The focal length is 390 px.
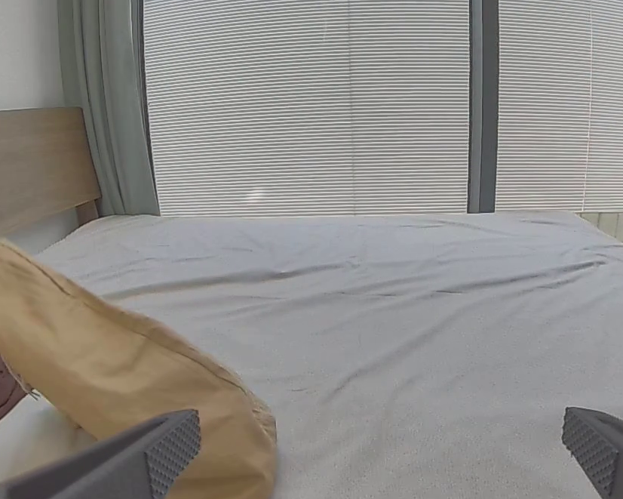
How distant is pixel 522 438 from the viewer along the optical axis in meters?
0.413

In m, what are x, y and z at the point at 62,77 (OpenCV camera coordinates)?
(-1.077, -0.691, 1.455)

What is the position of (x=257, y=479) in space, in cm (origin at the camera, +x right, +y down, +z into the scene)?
(-6.3, 24.3, 39.1)

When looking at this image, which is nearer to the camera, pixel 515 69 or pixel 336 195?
pixel 515 69

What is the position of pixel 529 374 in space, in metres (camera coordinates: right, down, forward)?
(0.323, 0.196, 0.524)

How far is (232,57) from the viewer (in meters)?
1.480

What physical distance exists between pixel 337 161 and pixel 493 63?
2.339 feet

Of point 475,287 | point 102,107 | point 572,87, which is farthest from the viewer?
point 102,107

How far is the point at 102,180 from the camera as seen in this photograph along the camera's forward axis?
62.14 inches

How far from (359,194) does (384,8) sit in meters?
0.749

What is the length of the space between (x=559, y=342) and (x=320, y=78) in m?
1.271

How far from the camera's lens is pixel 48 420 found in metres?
0.518

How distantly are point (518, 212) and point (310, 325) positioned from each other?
3.386 ft

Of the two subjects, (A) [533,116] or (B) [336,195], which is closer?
(A) [533,116]

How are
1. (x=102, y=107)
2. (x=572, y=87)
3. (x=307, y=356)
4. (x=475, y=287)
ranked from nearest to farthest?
(x=307, y=356)
(x=475, y=287)
(x=572, y=87)
(x=102, y=107)

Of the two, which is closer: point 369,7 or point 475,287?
point 475,287

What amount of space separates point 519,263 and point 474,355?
0.439 m

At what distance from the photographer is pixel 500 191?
4.524 feet

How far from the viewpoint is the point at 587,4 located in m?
1.095

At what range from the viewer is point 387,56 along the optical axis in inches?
54.95

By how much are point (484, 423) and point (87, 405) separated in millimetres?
451

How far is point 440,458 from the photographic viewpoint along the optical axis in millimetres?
413

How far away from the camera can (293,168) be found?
157.9cm
